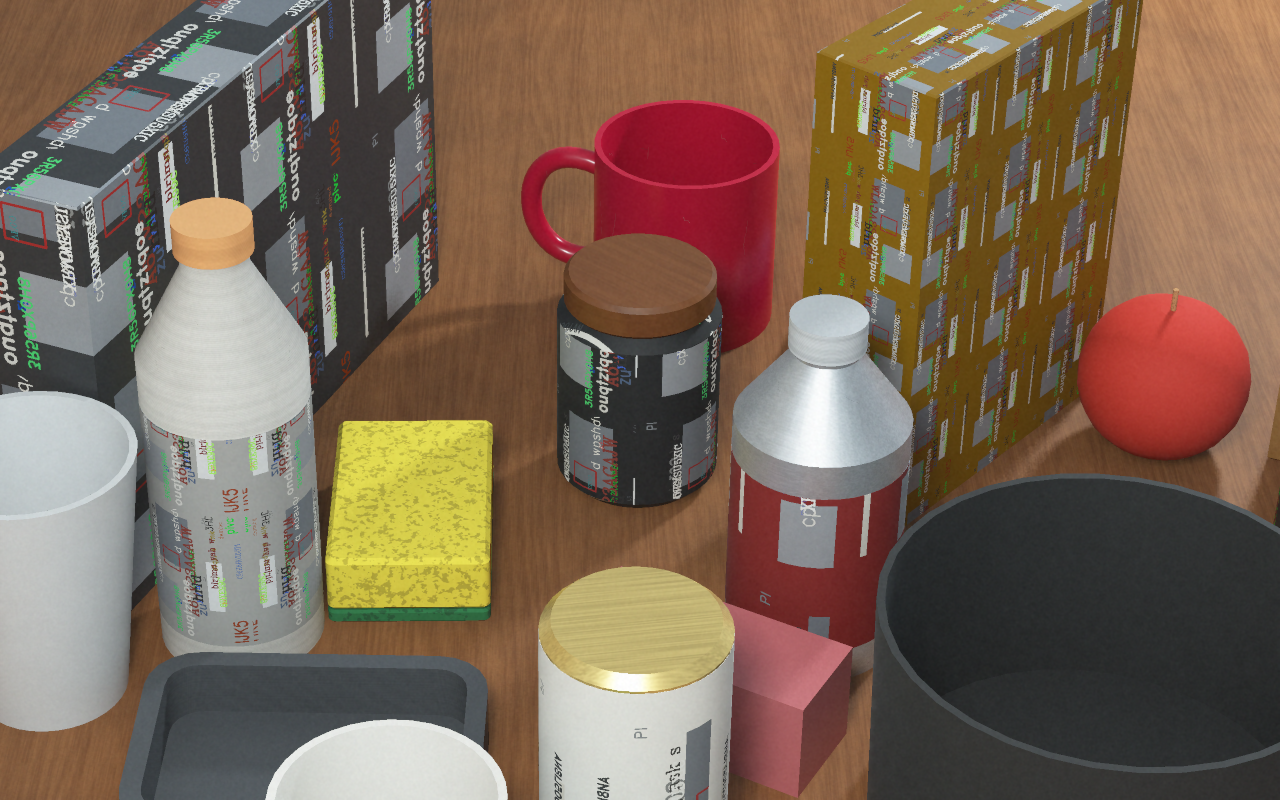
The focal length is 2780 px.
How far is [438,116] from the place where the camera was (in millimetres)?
1482

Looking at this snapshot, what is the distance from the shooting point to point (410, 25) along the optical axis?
124.4 centimetres

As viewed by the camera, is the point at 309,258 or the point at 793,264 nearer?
the point at 309,258

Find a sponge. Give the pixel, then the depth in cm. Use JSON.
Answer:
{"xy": [411, 522], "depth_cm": 112.7}

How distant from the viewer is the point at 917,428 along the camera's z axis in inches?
45.53

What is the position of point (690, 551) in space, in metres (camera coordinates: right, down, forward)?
(0.021, 0.064, 1.166)

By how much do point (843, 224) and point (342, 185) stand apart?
9.15 inches

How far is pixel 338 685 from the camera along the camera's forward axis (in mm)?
1063

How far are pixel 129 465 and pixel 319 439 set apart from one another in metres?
0.21

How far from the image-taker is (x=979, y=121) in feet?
3.60

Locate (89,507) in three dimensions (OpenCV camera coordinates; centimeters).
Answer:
(-19.9, 3.9, 100.4)

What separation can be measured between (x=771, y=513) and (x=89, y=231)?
276mm

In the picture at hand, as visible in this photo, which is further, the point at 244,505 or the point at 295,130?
the point at 295,130

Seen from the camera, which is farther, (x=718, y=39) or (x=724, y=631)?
(x=718, y=39)

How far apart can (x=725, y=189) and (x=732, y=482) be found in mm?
210

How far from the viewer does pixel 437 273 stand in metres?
1.34

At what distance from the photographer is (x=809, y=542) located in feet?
3.47

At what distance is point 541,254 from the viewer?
1.36 m
